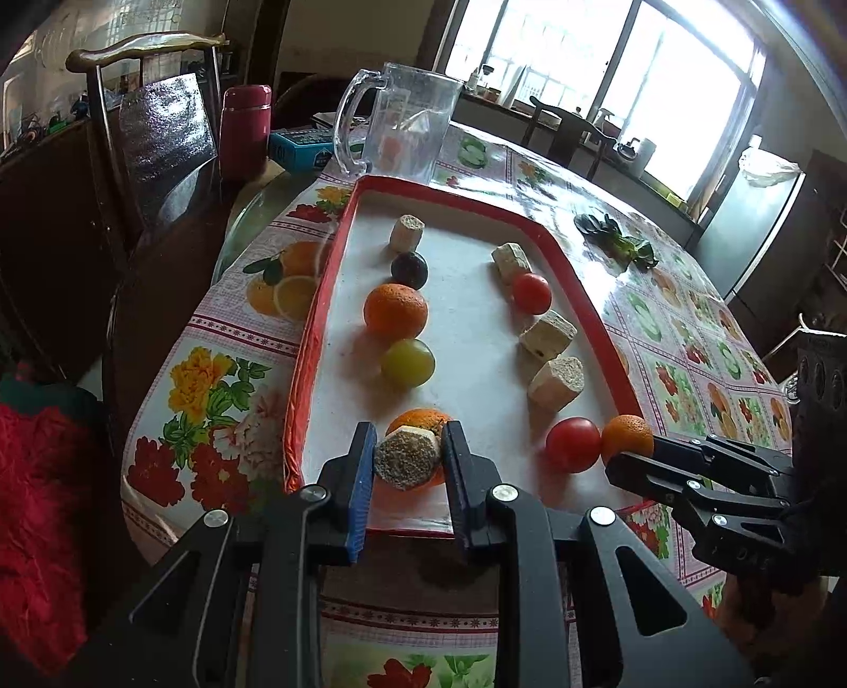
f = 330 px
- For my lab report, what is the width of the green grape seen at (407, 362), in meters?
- 0.026 m
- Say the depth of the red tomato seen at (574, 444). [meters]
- 0.149 m
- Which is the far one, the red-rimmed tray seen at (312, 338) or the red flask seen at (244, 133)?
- The red flask
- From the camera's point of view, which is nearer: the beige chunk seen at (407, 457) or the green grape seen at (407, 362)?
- The beige chunk
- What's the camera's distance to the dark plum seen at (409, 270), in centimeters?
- 21.8 cm
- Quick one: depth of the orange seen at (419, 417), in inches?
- 5.3 in
